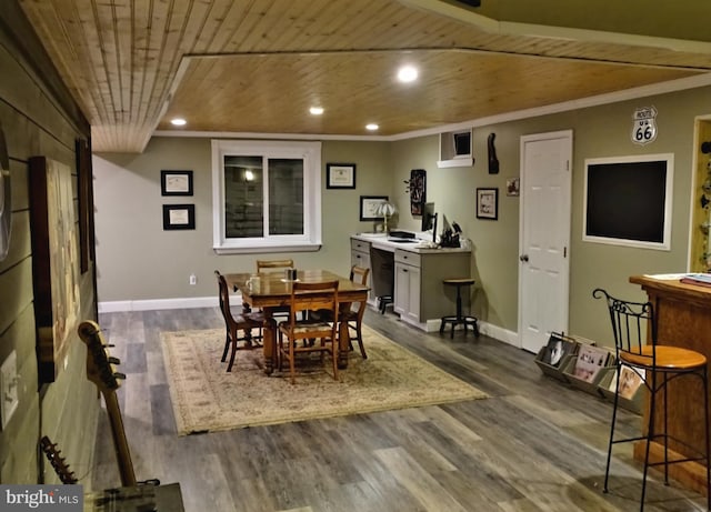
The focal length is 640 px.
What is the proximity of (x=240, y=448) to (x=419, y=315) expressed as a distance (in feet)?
11.3

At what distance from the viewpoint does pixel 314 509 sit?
316 cm

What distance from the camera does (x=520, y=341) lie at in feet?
20.7

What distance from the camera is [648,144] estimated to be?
4.70m

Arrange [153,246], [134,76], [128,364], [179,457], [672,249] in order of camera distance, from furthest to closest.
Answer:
[153,246] → [128,364] → [672,249] → [179,457] → [134,76]

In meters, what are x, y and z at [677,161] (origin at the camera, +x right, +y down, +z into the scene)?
(2.23, -0.65, 4.44)

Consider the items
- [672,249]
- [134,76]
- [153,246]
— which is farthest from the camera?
[153,246]

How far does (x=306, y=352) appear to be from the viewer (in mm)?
5309

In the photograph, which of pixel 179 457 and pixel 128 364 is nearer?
pixel 179 457

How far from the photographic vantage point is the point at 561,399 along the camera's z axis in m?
4.74

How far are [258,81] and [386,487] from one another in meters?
2.73

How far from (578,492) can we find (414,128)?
530cm

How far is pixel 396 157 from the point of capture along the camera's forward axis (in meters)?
9.05

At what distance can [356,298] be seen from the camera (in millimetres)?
5449

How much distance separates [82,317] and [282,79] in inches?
78.4

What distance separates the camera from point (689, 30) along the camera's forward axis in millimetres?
3268

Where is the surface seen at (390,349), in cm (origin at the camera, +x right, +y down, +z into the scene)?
(34, 90, 618)

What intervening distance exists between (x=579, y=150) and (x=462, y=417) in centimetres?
252

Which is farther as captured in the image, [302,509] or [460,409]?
[460,409]

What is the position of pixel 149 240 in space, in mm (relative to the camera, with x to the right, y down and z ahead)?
(-2640, -199, 8203)

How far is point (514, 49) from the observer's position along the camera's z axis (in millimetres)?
3094

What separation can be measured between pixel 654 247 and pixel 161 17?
387cm

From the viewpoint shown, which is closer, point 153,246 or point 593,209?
point 593,209
